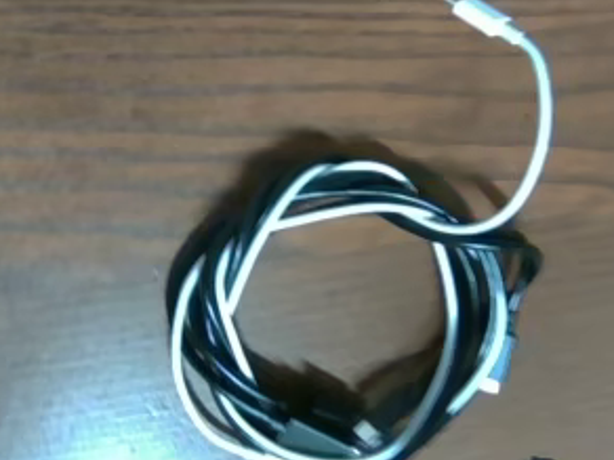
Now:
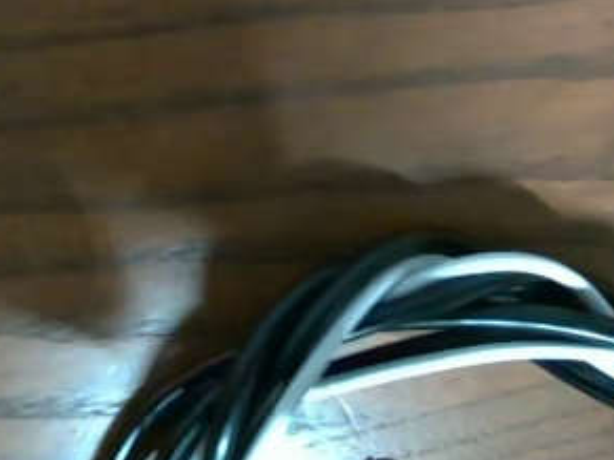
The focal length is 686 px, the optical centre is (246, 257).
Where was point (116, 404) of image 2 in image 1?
[188, 232]
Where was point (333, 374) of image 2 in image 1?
[287, 216]
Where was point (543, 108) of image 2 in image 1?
[388, 105]
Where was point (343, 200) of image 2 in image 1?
[298, 139]
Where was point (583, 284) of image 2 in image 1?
[403, 179]
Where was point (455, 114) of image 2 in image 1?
[349, 104]
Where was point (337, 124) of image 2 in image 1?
[296, 104]
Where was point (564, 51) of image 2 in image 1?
[397, 80]
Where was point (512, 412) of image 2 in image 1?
[379, 258]
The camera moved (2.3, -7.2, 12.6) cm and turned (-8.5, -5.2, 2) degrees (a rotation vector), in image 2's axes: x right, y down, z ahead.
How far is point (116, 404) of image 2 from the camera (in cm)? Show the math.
Match in image 1: (188, 232)
Lens distortion: small
With the camera's turn undone = (188, 232) rotated by (8.5, 5.2, -2) degrees = (247, 130)
Disparity in y = 130 - 404 = -274 px
Pixels from centre = 130 - 257 = -127 px
Depth = (focal length * move down - pixels from centre * move ahead) / disparity = (686 * (-7.2) - (-127) * 12.6) / (-274) = (-4939.2 - (-1600.2)) / (-274) = -3339 / (-274) = 12.2 cm
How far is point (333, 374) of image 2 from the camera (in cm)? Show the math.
Match in image 1: (287, 216)
Lens distortion: small
With the camera's turn undone = (287, 216) rotated by (8.5, 5.2, -2) degrees = (348, 109)
Disparity in y = 109 - 374 = -265 px
Pixels from centre = 109 - 257 = -148 px
Depth = (focal length * move down - pixels from centre * move ahead) / disparity = (686 * (-7.2) - (-148) * 12.6) / (-265) = (-4939.2 - (-1864.8)) / (-265) = -3074.4 / (-265) = 11.6 cm
